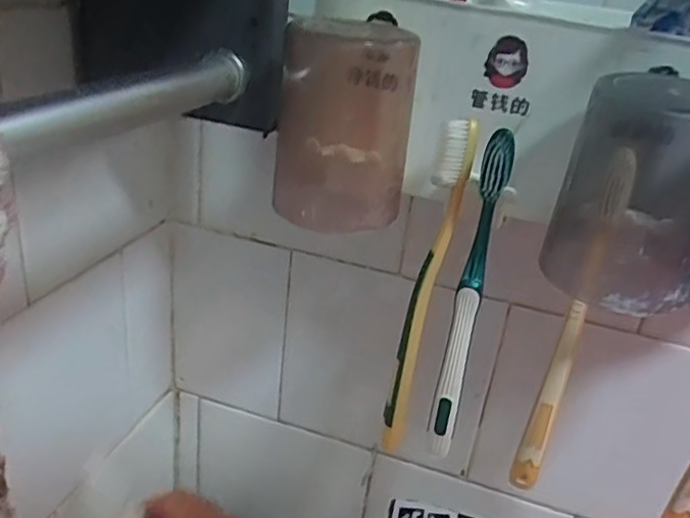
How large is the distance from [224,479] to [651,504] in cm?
34.3

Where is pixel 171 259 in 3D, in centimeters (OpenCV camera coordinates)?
(-13.2, 0.0, 47.5)

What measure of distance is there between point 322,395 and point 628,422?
21.9 cm

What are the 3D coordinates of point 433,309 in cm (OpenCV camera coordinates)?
(6.0, 3.4, 42.7)

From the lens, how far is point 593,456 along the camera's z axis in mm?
435

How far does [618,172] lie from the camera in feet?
0.832

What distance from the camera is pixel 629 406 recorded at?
410 mm

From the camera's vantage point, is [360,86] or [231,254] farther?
[231,254]

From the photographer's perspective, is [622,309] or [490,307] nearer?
[622,309]

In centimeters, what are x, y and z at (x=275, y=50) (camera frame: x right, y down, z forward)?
(-3.2, -9.6, 28.7)

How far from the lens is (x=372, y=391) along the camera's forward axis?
47.7 cm

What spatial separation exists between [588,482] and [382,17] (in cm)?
35.0

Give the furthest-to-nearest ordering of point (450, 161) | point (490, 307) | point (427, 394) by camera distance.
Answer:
point (427, 394) > point (490, 307) > point (450, 161)

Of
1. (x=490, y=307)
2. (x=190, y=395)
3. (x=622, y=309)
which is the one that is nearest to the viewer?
(x=622, y=309)

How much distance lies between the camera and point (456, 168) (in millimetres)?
275

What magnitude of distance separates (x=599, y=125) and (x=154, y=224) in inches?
12.03

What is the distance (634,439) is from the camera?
422 millimetres

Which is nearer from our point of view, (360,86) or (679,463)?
(360,86)

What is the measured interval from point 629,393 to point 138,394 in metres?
0.348

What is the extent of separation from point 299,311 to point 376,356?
0.066 meters

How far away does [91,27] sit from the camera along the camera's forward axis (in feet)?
1.040

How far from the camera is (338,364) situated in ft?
1.561

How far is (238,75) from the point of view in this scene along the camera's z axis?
0.941ft
